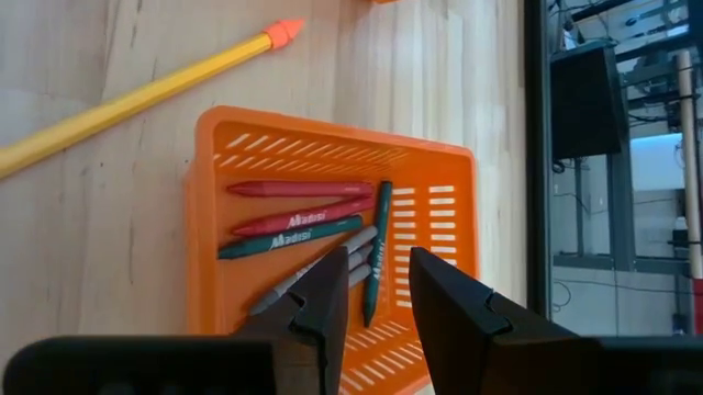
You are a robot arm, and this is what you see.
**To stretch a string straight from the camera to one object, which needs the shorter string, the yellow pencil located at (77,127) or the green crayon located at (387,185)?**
The yellow pencil

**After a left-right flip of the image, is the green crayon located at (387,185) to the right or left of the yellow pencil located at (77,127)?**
Left

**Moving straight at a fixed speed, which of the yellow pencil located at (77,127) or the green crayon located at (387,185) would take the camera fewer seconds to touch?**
The yellow pencil

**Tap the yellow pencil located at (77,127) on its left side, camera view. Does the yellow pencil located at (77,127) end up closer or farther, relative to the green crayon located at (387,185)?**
Closer

